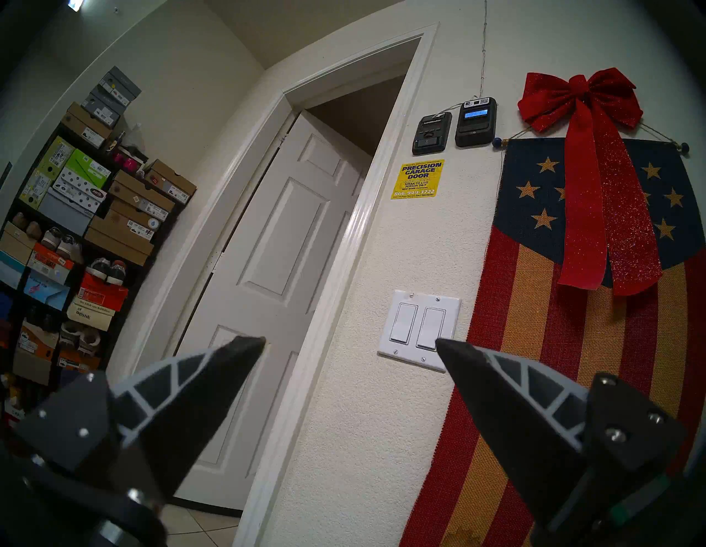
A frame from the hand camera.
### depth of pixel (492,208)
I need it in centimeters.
44.8cm

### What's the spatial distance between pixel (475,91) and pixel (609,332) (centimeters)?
60.8cm

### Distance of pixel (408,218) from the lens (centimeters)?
53.2cm

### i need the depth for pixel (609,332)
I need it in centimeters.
27.4cm

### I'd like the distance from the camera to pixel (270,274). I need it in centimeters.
122.8cm

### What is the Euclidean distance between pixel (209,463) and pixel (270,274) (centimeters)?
86.0cm

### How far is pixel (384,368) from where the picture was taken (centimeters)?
42.2cm

